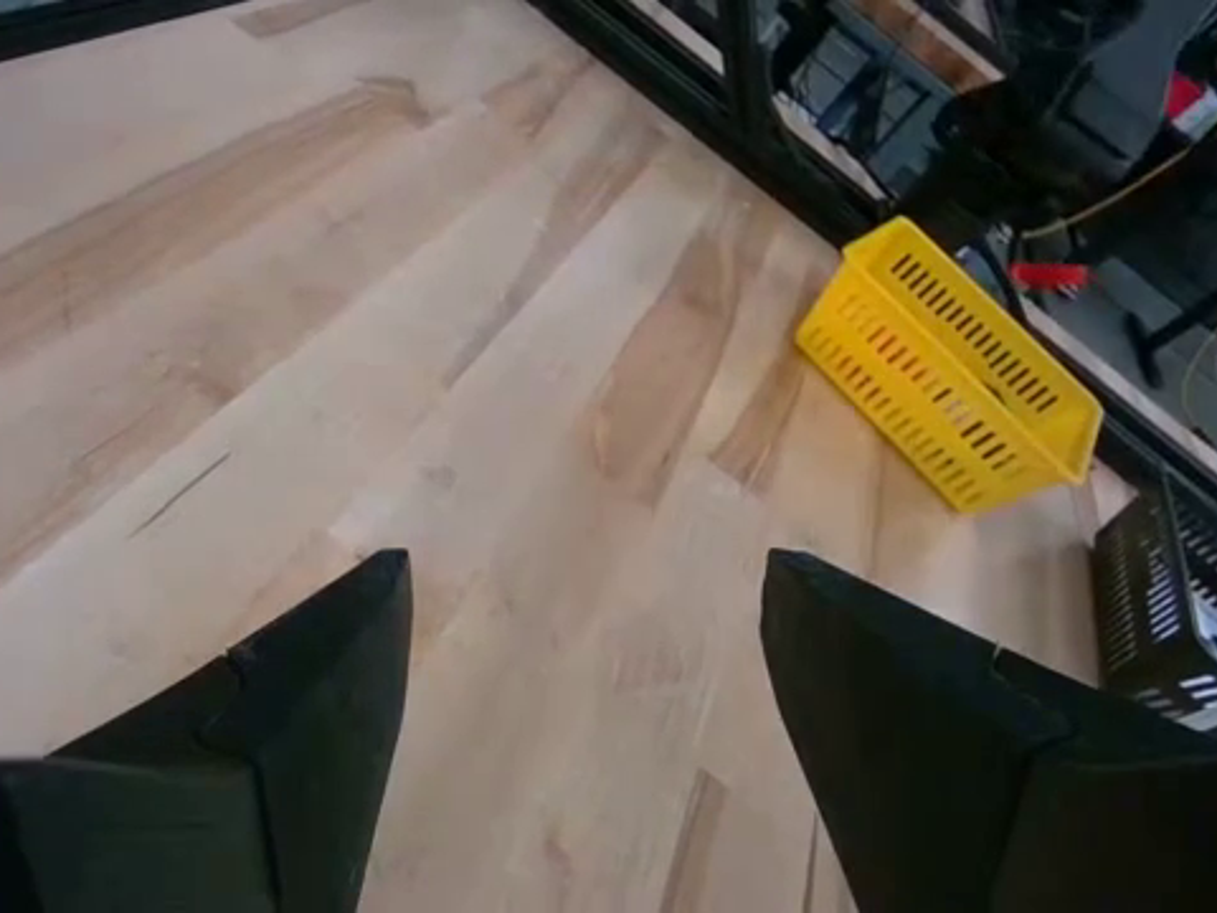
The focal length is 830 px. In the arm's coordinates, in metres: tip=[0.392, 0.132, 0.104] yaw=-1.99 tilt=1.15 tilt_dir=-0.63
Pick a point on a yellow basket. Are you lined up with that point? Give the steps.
Yellow basket: at (911, 338)
Spot straight below the gripper: (351, 843)
Offset right in the image ≈ 0.223 m
Offset up in the image ≈ 0.245 m
Image right, in the arm's axes = (cos(yaw), sin(yaw)) = (cos(-1.99), sin(-1.99)) = (-0.407, -0.913)
Image up, in the arm's axes = (-sin(yaw), cos(yaw)) = (0.913, -0.407)
Move = offset right × image right + offset up × image up = 0.223 × (-0.407, -0.913) + 0.245 × (0.913, -0.407) = (0.133, -0.303) m
New position = tip + move = (0.392, 0.132) + (0.133, -0.303) = (0.525, -0.171) m
Length of the move = √(0.133² + (-0.303)²) = 0.331 m
Lined up (within 0.02 m)? 0.331 ≥ 0.02, so no
